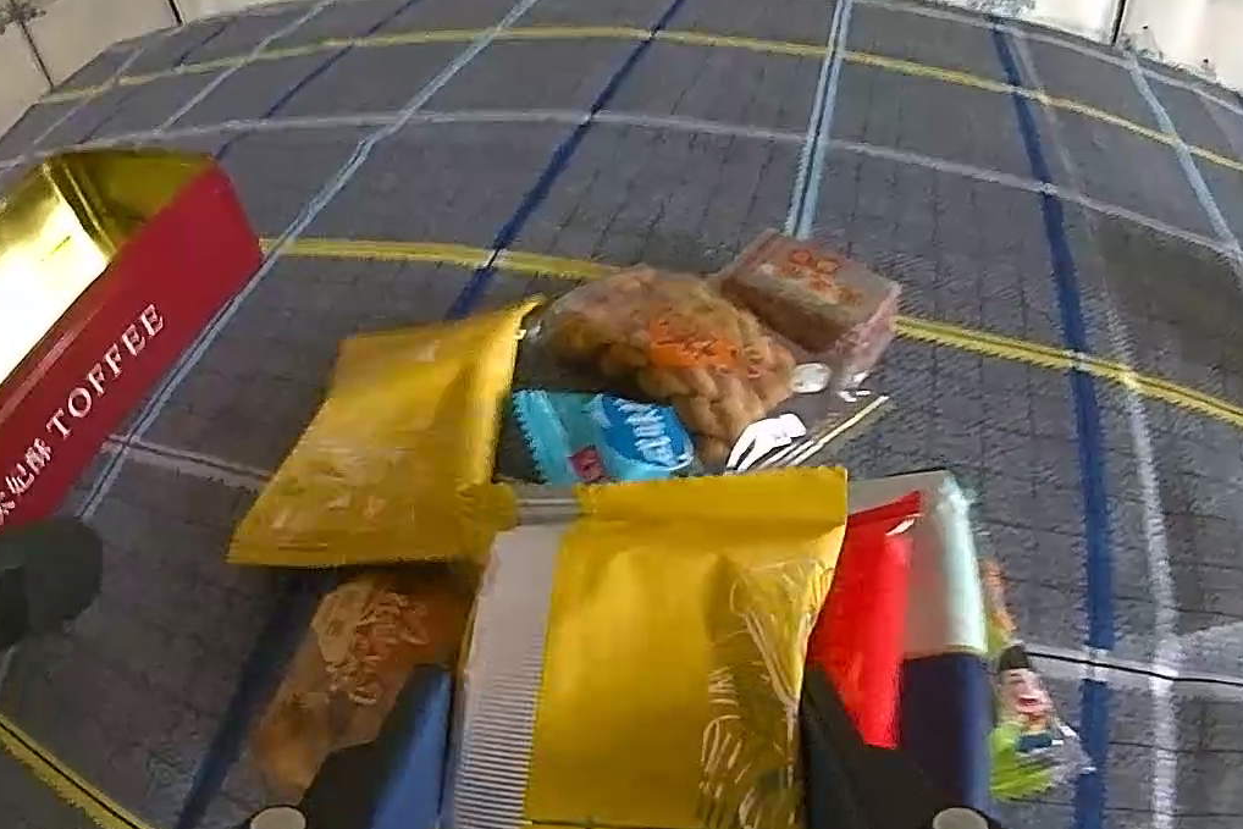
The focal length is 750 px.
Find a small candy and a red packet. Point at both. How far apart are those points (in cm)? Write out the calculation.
Small candy: pixel (579, 437), depth ≈ 17.4 cm
Red packet: pixel (863, 619), depth ≈ 13.6 cm
Difference across the image ≈ 6.6 cm
Depth difference = 17.4 - 13.6 = 3.8 cm
Distance = sqrt(difference across the image^2 + depth difference^2) = sqrt(6.6^2 + 3.8^2) = 7.6 cm
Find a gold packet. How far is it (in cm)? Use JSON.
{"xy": [388, 476], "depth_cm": 17.2}
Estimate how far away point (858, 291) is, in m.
0.207
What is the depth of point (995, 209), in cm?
26.3
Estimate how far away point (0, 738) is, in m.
0.166
